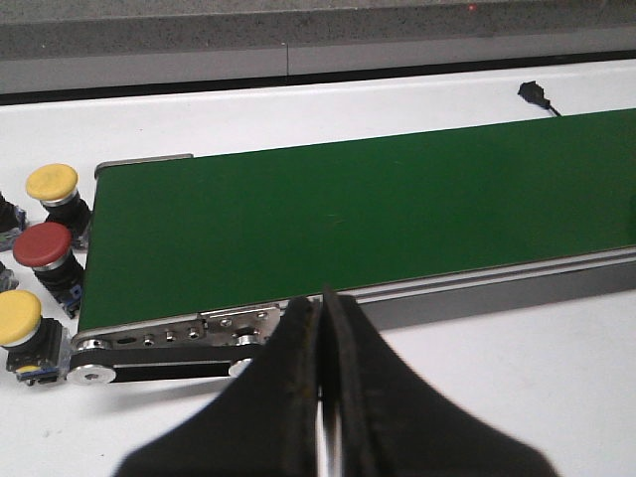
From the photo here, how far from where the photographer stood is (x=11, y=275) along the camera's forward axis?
0.401 m

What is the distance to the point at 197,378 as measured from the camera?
33.7 cm

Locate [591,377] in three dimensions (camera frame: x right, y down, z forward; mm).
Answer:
(209, 123, 376)

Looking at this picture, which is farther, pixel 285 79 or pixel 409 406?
pixel 285 79

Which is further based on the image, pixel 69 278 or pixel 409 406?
pixel 69 278

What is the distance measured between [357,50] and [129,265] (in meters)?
0.374

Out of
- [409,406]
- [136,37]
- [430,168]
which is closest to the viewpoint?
[409,406]

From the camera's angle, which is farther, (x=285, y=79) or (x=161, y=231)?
(x=285, y=79)

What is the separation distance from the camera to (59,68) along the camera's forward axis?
53.8 centimetres

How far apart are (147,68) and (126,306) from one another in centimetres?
33.2

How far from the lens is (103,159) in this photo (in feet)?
1.663

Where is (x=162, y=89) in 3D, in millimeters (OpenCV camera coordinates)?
(-185, -150, 581)

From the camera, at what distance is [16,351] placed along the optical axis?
321mm

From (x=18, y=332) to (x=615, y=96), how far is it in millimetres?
663

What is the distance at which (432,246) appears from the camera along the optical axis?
36.3cm

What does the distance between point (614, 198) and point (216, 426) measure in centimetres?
42.3

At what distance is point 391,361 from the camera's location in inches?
3.28

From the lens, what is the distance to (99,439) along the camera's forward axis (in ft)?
1.105

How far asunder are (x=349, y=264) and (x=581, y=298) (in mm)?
219

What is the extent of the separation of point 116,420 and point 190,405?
1.99 inches

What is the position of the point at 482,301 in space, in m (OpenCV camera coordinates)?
(0.134, 0.070, 0.401)

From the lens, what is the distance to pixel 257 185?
1.301 feet

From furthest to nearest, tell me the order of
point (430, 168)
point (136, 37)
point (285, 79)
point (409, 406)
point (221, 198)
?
point (285, 79)
point (136, 37)
point (430, 168)
point (221, 198)
point (409, 406)
